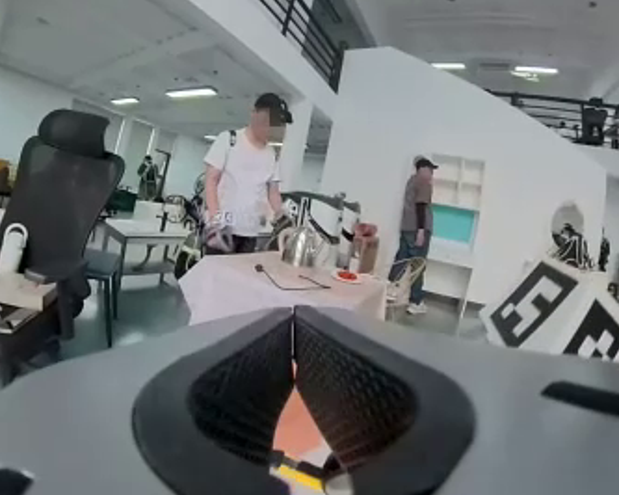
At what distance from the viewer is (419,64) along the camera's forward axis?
11.576 ft

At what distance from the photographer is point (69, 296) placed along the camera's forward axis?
0.731 meters

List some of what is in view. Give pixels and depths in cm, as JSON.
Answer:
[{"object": "office chair", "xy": [34, 248], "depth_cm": 82.8}]

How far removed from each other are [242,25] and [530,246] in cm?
421.0

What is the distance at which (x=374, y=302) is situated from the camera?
47.61 inches

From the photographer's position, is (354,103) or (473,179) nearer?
(473,179)

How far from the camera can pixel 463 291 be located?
3.503m

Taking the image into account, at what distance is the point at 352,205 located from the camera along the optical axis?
3.605 m

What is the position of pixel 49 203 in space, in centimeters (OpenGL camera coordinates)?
(-102.6, 11.7, -85.0)

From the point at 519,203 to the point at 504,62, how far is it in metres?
5.214

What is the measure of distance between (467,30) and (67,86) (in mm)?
8912

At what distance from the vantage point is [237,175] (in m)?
1.413

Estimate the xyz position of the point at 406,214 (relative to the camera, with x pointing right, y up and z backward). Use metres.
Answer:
(1.115, 0.348, -3.145)

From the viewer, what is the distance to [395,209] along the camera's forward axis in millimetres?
3805

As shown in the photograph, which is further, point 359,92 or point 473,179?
point 359,92

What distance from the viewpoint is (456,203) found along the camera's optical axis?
341.9 centimetres

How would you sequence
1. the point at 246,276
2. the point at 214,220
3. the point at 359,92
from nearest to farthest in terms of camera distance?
the point at 246,276, the point at 214,220, the point at 359,92

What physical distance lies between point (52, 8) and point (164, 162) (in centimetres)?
358.8
